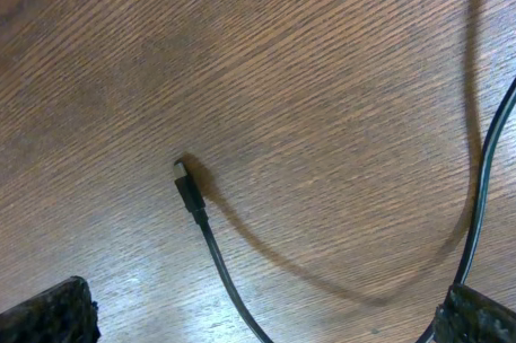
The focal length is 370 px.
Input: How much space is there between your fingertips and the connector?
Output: 9.7 cm
